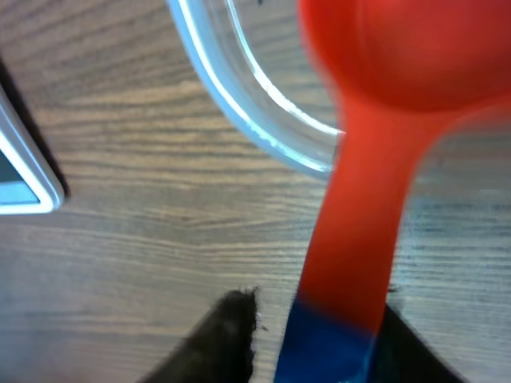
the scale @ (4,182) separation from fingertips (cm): 23.1
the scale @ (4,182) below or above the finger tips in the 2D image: above
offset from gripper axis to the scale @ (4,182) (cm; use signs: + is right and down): (-19.0, 2.6)
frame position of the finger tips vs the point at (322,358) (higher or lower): higher
